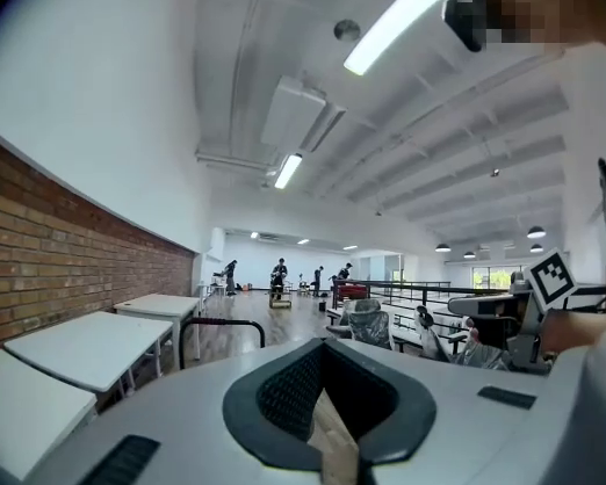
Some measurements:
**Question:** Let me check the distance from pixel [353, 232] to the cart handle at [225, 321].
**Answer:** Somewhere around 4.55 meters.

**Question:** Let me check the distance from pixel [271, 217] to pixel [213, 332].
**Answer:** Somewhere around 2.87 meters.

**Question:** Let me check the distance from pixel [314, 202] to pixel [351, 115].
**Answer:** Somewhere around 2.72 meters.

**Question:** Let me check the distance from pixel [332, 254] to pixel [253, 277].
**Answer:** Somewhere around 2.69 meters.

